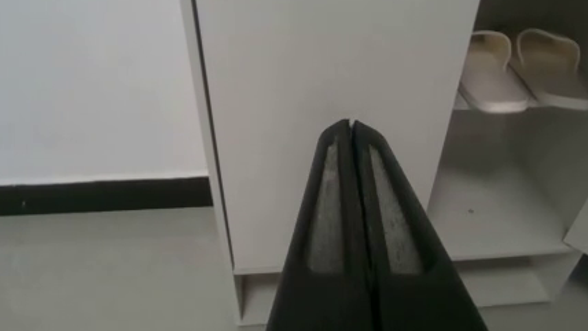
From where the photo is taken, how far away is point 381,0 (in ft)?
1.261

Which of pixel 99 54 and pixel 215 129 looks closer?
pixel 215 129

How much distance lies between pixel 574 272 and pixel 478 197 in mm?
267

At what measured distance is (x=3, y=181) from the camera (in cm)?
86.4

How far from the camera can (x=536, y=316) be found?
2.480ft

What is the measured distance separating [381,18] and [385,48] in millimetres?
31

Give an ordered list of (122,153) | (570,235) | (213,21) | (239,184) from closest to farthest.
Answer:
(213,21) → (239,184) → (570,235) → (122,153)

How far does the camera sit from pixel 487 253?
26.29 inches

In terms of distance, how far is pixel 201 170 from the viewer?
2.853ft

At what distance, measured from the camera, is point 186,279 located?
805 mm

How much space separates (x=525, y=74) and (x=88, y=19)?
0.626 m

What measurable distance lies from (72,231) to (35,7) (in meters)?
0.414

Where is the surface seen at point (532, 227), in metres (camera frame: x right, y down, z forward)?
(0.377, 0.098, 0.698)

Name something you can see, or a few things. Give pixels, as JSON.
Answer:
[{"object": "inner shelf", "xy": [465, 106]}]

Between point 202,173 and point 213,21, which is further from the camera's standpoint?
point 202,173

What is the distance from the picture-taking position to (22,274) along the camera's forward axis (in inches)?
32.25

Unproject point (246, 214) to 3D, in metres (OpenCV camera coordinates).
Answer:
(-0.055, 0.058, 0.540)

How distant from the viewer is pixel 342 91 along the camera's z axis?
1.447ft
